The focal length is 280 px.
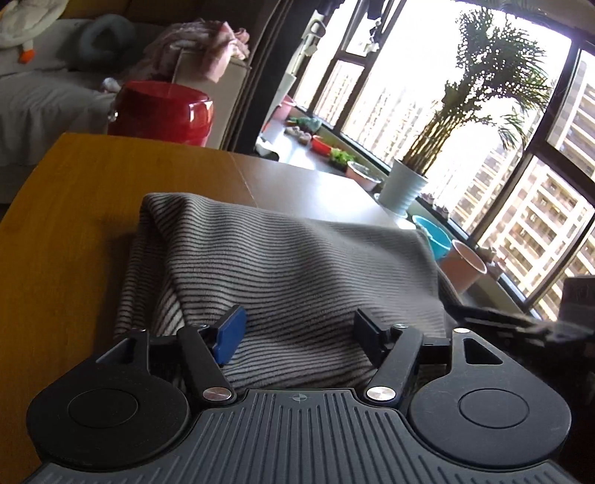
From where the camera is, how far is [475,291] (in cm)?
163.9

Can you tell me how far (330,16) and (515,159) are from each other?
3048 mm

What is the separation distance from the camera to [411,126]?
7.241 feet

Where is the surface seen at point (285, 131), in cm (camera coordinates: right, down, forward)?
(-14.2, -124.3, 287.4)

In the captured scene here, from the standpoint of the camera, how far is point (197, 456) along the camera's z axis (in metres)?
0.041

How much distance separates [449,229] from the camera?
6.188 ft

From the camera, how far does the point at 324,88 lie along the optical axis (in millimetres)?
3110

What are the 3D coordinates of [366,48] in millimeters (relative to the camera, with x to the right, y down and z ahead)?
(733, -2103, 2370)

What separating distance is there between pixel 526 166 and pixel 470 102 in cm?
59.7

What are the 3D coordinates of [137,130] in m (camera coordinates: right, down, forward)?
(-0.321, -0.228, 0.452)

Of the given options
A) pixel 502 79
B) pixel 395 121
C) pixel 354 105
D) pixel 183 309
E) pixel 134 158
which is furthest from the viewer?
pixel 354 105

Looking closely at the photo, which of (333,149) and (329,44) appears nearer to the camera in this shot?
(333,149)

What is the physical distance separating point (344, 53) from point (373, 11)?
93.8 centimetres

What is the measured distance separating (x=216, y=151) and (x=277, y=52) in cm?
107.9

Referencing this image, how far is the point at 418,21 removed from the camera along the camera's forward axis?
1.895 m

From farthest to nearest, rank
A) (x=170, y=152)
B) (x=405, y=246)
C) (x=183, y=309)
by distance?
(x=170, y=152)
(x=405, y=246)
(x=183, y=309)

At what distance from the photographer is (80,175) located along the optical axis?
0.214 meters

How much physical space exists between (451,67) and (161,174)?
2315 millimetres

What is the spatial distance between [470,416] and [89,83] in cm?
117.4

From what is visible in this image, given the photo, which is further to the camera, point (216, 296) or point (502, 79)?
point (502, 79)

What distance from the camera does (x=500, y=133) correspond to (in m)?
1.469

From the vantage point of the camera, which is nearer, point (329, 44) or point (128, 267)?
point (128, 267)

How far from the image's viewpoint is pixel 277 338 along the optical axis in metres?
0.141
